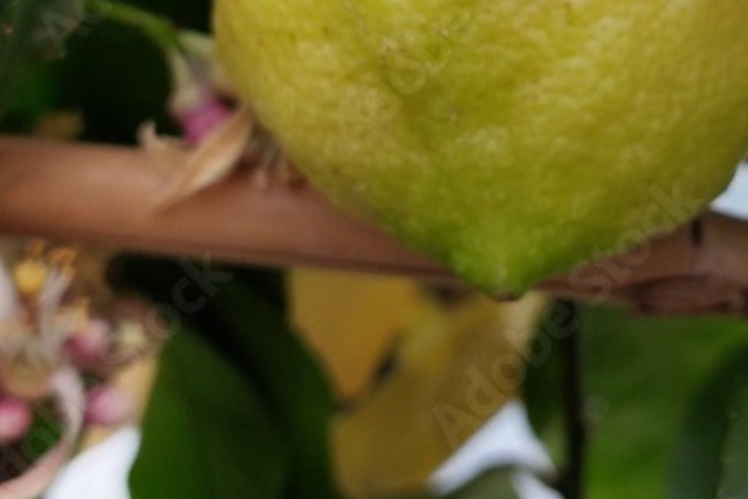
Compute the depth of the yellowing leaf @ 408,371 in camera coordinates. Seen from the camera, the yellowing leaf @ 408,371 lies at a depth of 17.1 inches.
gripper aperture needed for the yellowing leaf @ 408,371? The span of the yellowing leaf @ 408,371 from edge to edge is 1.6 inches.
